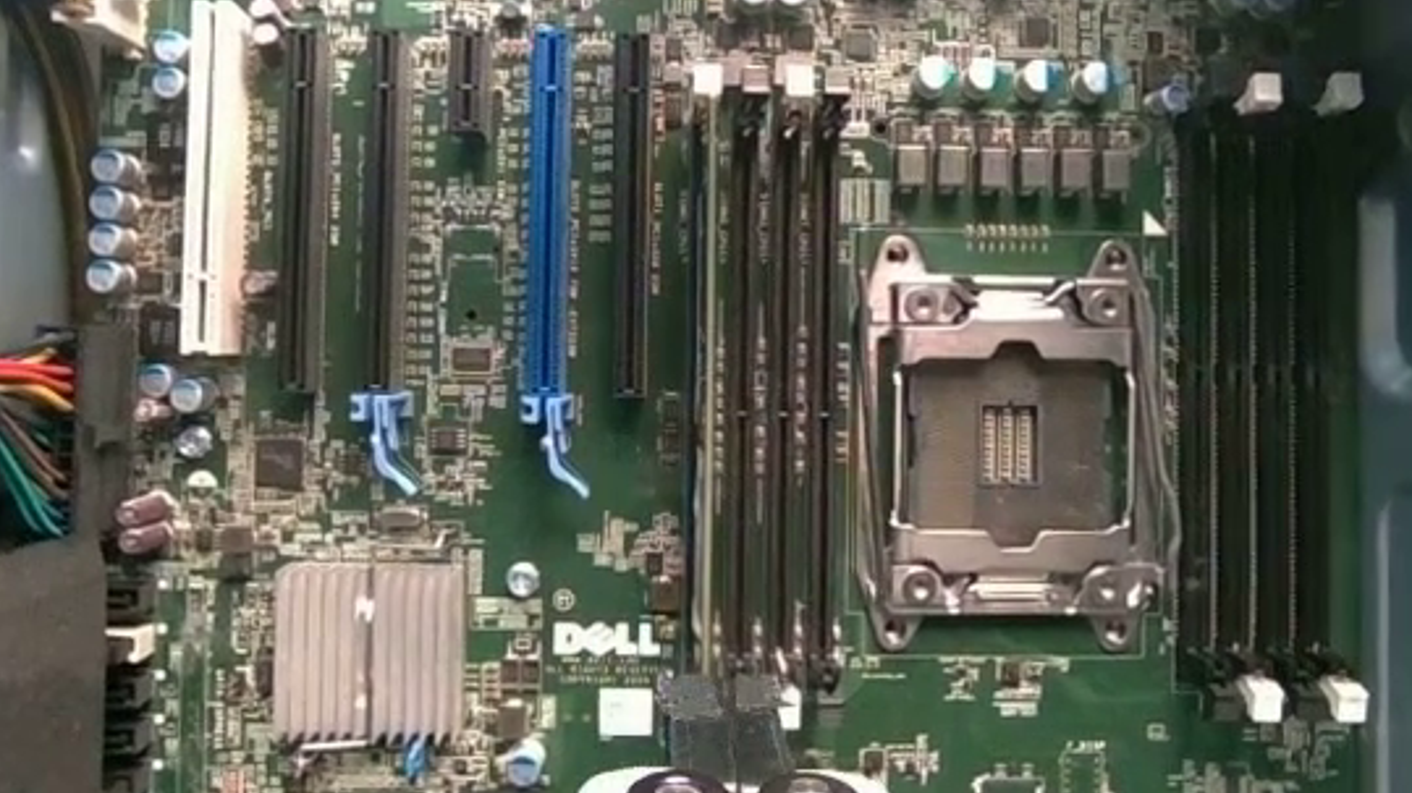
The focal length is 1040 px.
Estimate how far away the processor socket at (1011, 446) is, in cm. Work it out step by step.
Actual span: about 8.5 cm
Edges: (1011, 276), (1011, 616)
Apparent span = 616 - 276 = 340 px
Distance = focal length * actual span / apparent span = 1040 * 8.5 / 340 = 26.0 cm
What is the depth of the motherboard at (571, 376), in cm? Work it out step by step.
Actual span: about 30.5 cm
Edges: (140, 379), (1350, 373)
Apparent span = sqrt((1350 - 140)^2 + (379 - 373)^2) = 1210 px
Distance = focal length * actual span / apparent span = 1040 * 30.5 / 1210 = 26.2 cm
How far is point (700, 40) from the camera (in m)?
0.265
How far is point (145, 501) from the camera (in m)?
0.251
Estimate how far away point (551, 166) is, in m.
0.253
